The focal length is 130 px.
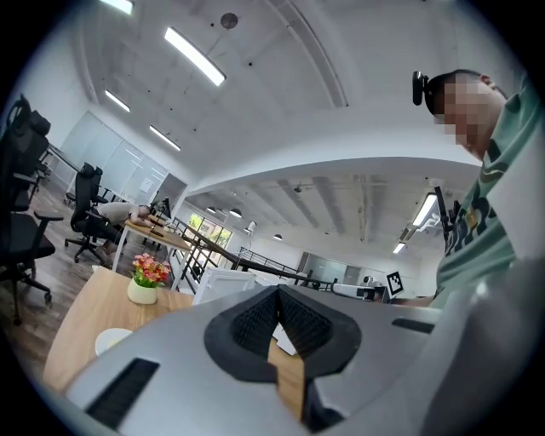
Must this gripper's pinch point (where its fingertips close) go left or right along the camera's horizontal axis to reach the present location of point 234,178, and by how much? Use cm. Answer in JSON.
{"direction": "left", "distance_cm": 73.7}

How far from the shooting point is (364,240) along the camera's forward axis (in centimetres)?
544.1

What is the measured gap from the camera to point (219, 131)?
121.76 inches

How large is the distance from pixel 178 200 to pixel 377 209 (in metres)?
6.878

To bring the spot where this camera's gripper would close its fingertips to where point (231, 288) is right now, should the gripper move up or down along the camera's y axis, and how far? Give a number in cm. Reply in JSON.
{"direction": "down", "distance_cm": 29.7}

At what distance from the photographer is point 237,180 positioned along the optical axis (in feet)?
7.299

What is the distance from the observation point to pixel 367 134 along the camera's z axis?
3.263 feet

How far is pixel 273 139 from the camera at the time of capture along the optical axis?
85.21 inches

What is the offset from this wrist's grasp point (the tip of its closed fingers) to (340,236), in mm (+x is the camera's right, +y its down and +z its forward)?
(3461, 695, 6265)

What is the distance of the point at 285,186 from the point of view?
14.268 feet

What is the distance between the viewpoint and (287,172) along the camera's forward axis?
5.014ft

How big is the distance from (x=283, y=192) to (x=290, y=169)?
11.752 ft

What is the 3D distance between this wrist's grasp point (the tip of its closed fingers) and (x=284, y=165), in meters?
1.575

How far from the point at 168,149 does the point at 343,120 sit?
5.546m

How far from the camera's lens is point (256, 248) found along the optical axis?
7.238 meters

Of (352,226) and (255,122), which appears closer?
(255,122)

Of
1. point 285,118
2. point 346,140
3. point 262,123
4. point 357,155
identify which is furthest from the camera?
point 262,123

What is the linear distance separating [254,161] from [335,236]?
5942 mm

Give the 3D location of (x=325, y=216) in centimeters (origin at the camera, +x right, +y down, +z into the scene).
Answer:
(227.2, -24.3, 550.3)

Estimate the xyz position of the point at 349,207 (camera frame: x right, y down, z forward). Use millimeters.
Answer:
(2589, -514, 4079)

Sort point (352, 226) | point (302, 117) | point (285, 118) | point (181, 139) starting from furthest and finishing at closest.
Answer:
1. point (352, 226)
2. point (181, 139)
3. point (285, 118)
4. point (302, 117)

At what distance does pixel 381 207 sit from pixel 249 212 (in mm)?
6220

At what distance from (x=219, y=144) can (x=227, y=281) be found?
444.8 cm

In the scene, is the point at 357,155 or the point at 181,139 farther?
the point at 181,139

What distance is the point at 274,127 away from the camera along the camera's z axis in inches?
95.42

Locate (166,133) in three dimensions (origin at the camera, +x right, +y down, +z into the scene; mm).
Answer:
(-4197, -3464, 3532)

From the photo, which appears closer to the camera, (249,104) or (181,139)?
(249,104)
